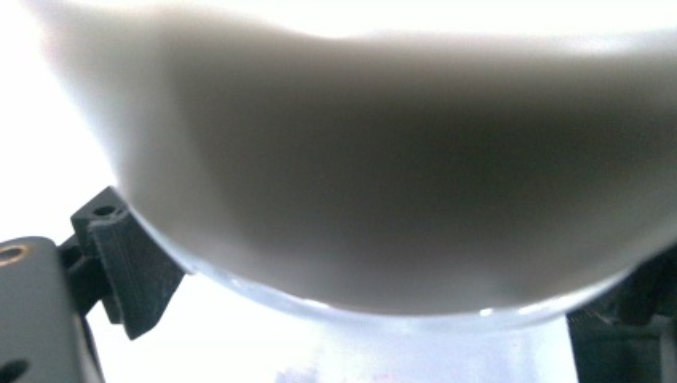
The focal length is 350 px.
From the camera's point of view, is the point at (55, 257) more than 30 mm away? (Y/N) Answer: Y
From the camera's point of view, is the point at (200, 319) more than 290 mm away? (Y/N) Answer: N
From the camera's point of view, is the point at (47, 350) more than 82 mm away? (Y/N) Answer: N
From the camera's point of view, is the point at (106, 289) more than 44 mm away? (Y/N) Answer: Y
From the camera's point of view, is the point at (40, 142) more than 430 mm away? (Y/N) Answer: N
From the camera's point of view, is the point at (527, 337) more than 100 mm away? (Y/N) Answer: Y
